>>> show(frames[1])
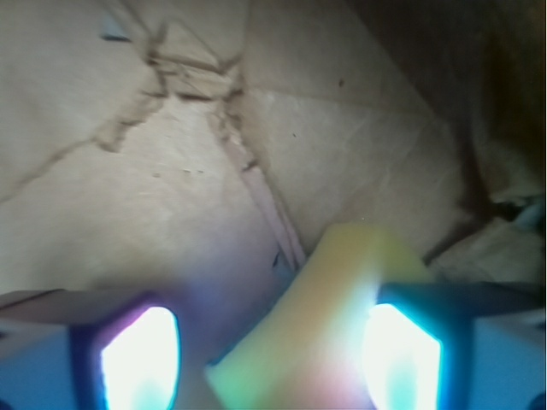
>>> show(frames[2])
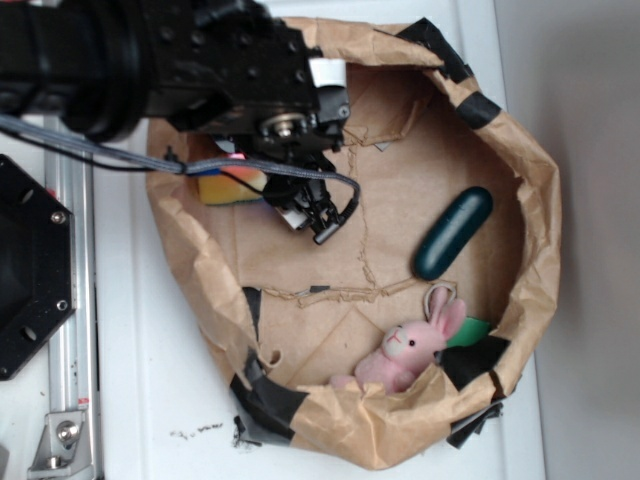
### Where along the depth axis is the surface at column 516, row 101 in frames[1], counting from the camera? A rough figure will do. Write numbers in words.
Sixty-two millimetres

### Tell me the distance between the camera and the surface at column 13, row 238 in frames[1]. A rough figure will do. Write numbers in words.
Seventy-one millimetres

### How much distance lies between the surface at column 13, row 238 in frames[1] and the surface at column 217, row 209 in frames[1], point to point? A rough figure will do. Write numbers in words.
Fifty-six millimetres

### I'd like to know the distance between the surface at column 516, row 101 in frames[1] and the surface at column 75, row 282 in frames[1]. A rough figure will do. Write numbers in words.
One hundred twenty-one millimetres

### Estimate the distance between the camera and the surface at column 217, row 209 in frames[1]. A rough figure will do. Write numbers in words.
Seventy-five millimetres

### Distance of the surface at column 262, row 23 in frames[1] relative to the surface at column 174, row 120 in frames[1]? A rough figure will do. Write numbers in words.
Thirty-five millimetres

